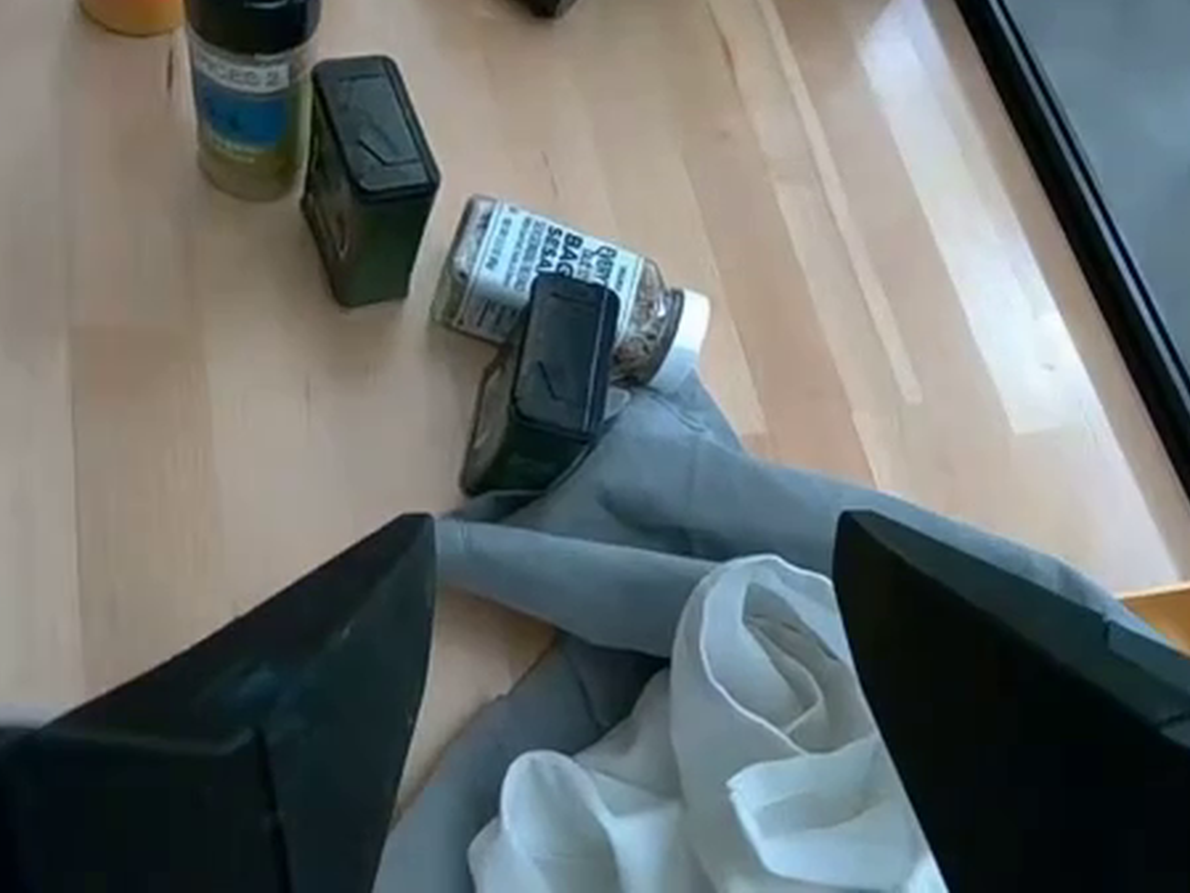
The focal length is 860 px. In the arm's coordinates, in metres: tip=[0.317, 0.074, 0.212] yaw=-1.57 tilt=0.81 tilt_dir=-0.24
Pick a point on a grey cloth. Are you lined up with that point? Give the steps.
Grey cloth: at (767, 512)
Where the gripper would land, going straight down: (427, 711)
Gap right in the picture ≈ 0.099 m
Gap up in the picture ≈ 0.057 m
Picture right, in the arm's axes = (cos(yaw), sin(yaw)) = (cos(-1.57), sin(-1.57)) = (0.001, -1.000)
Picture up, in the arm's axes = (-sin(yaw), cos(yaw)) = (1.000, 0.001)
Move = gap right × picture right + gap up × picture up = 0.099 × (0.001, -1.000) + 0.057 × (1.000, 0.001) = (0.057, -0.099) m
Target = tip + move = (0.317, 0.074) + (0.057, -0.099) = (0.374, -0.025) m
Distance to move = √(0.057² + (-0.099)²) = 0.114 m
Lined up (within 0.02 m)? 0.114 ≥ 0.02, so no
